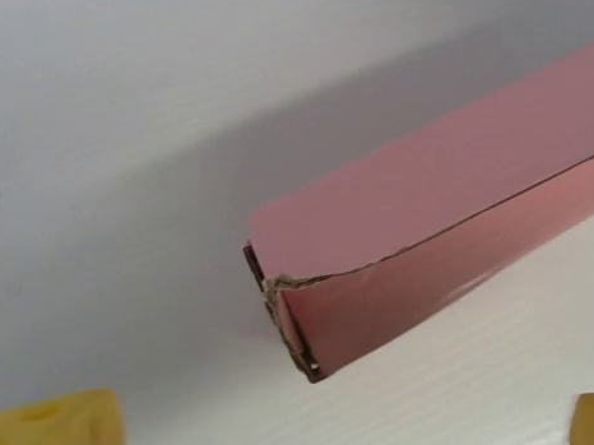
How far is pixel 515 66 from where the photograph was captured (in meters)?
0.25

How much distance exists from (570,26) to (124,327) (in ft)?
0.87

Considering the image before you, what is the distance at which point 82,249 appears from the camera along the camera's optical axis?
23.2 cm

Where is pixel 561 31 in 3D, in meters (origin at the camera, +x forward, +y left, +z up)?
(0.249, -0.137, 0.099)

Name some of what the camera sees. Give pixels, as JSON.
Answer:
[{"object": "paper box", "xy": [467, 218]}]

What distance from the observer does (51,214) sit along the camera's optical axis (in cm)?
23.6

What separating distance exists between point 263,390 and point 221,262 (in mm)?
59

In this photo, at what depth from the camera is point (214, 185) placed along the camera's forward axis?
0.24 m

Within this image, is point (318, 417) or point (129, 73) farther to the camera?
point (129, 73)

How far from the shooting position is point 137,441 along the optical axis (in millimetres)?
211

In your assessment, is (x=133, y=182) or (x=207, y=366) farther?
(x=133, y=182)

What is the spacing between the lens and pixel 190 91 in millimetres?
249

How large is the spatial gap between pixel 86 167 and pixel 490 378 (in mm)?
207

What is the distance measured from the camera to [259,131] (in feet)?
0.79

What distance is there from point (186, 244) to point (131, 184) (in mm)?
39

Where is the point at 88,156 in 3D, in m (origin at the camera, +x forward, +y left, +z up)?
(0.242, 0.097, 0.031)

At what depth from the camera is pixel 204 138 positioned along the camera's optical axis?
242 mm

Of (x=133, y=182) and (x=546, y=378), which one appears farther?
(x=133, y=182)
